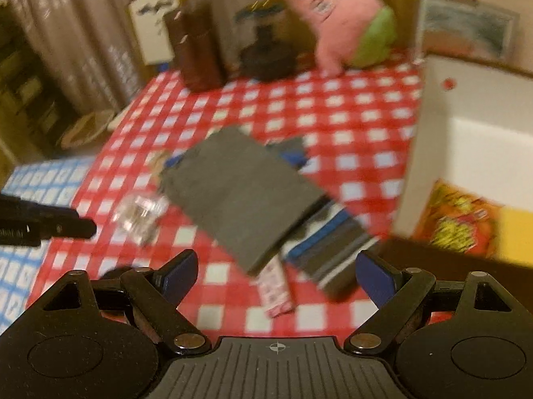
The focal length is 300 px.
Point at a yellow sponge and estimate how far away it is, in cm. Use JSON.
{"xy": [524, 231], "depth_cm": 23.9}
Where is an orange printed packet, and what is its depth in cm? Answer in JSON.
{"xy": [459, 220], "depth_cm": 30.4}
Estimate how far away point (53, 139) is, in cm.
173.9
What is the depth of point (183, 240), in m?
0.367
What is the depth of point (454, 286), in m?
0.079
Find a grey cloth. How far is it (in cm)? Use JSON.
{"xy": [236, 188], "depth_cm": 36.6}
